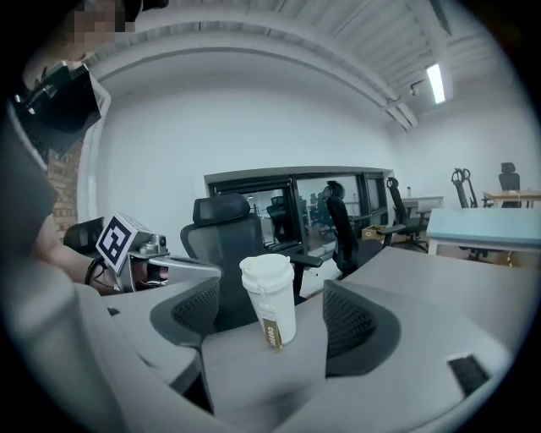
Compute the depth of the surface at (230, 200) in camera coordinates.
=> The distance from the camera to the surface at (230, 200) is 78.5 centimetres.
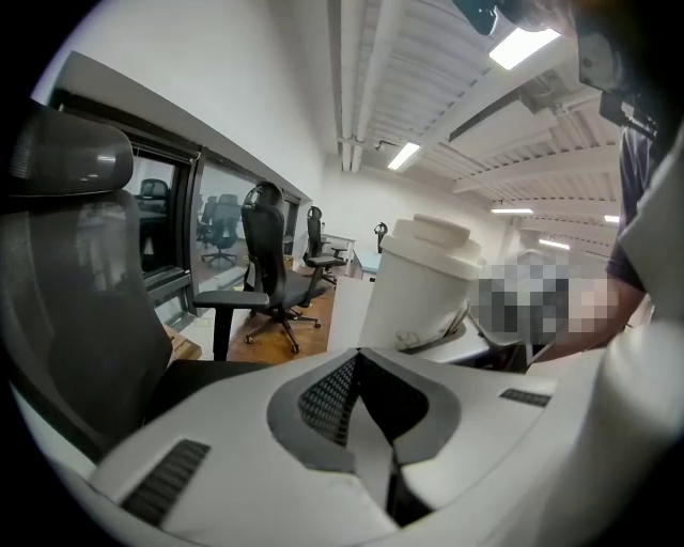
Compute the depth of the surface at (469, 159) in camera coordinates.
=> The distance from the camera to the surface at (469, 159) is 251.1 centimetres.
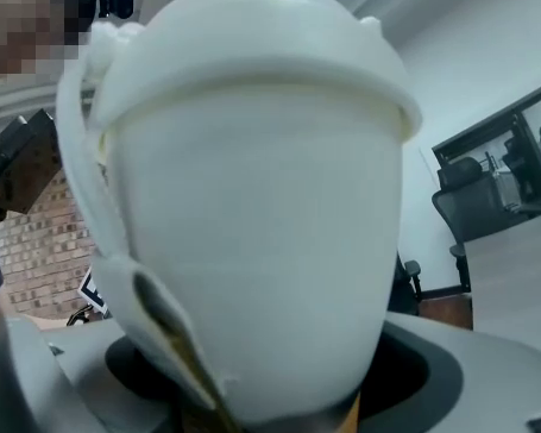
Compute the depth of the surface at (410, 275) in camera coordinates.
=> The distance from the camera to the surface at (410, 275) is 81.0 centimetres.
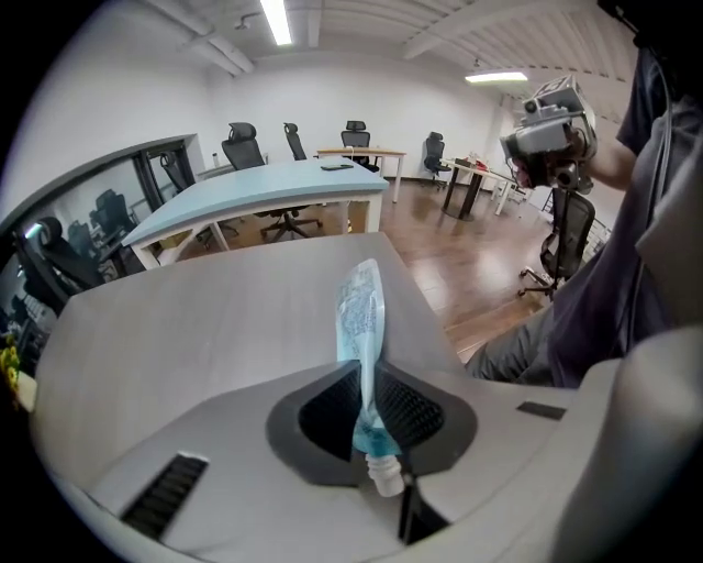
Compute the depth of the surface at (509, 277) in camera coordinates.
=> The distance from the camera to the surface at (509, 277) is 134.9 centimetres.
